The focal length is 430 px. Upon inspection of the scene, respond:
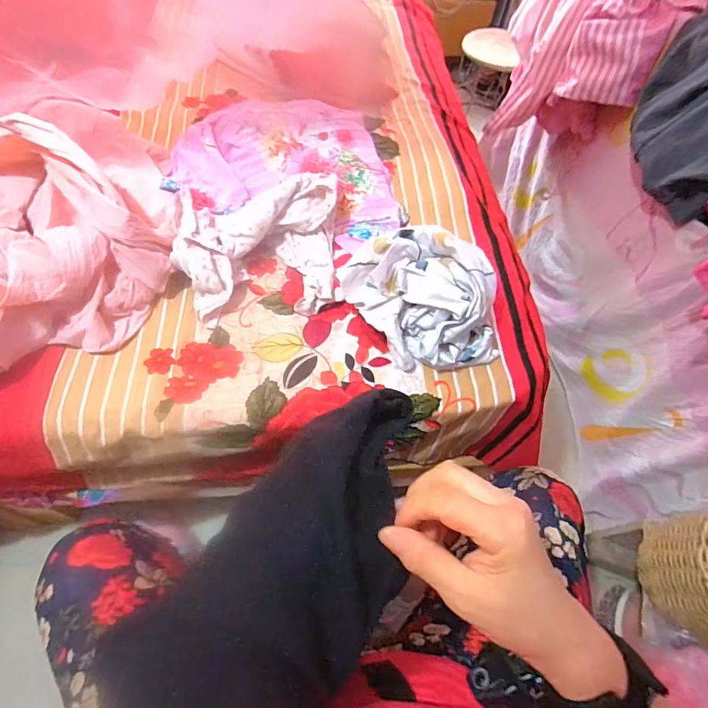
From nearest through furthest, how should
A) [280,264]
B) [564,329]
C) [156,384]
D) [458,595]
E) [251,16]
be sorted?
[458,595] → [156,384] → [280,264] → [251,16] → [564,329]

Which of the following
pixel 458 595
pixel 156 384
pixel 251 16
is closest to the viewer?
pixel 458 595

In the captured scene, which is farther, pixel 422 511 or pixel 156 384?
pixel 156 384

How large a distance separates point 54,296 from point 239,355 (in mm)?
234

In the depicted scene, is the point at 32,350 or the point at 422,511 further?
the point at 32,350

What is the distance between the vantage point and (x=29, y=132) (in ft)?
1.775

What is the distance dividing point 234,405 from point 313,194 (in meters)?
0.331

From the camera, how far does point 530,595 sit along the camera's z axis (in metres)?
0.234

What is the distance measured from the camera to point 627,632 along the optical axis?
78.5 cm

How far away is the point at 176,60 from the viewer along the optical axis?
899 mm

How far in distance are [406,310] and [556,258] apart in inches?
27.14

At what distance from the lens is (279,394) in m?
0.555

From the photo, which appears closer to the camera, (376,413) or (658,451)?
(376,413)

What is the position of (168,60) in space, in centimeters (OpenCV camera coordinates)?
(-39.3, -61.6, 89.3)

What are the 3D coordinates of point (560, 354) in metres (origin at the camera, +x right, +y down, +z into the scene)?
(0.522, 0.001, 1.094)

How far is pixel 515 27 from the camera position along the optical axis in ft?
3.621

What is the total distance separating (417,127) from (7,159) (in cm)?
68.1

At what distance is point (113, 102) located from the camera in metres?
0.791

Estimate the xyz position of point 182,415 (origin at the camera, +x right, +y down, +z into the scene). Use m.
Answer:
(-0.219, 0.078, 0.535)

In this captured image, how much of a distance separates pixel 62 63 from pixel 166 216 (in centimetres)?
51.8

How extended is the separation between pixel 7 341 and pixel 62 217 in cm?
21.7

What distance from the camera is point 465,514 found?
24.3cm

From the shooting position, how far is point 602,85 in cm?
80.2
